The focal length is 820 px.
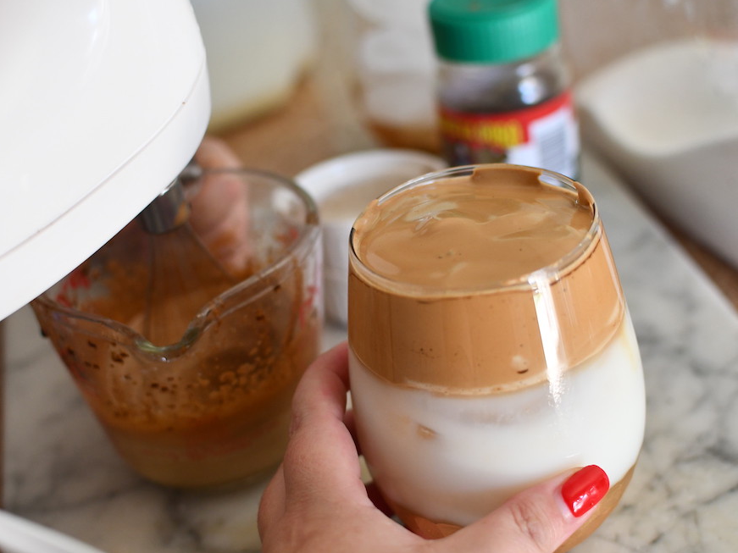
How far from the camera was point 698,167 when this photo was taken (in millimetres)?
603

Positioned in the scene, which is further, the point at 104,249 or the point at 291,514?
the point at 104,249

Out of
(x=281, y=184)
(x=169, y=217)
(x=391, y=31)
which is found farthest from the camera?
(x=391, y=31)

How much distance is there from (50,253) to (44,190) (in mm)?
26

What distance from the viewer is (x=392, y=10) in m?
0.81

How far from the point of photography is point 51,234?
309 millimetres

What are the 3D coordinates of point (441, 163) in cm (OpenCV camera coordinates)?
(5, -9, 62)

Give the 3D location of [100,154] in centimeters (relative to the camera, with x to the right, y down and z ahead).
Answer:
(-10, -5, 31)

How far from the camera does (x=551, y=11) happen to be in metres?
0.58

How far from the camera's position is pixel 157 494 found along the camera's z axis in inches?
18.7

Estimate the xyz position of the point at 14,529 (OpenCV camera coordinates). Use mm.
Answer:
(-131, 94, 300)

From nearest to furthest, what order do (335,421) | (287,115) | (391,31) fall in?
(335,421) → (391,31) → (287,115)

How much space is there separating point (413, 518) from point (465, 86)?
15.2 inches

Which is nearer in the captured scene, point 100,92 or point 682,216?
point 100,92

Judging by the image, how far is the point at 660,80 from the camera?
2.31 feet

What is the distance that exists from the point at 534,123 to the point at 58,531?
413mm

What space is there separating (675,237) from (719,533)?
32 centimetres

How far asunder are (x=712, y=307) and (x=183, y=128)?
1.22 feet

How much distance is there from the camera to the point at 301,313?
1.46ft

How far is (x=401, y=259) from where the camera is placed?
1.00 feet

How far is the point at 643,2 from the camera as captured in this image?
0.79 metres

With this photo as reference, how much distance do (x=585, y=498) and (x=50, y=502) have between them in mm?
332

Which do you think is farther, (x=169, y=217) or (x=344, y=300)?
(x=344, y=300)
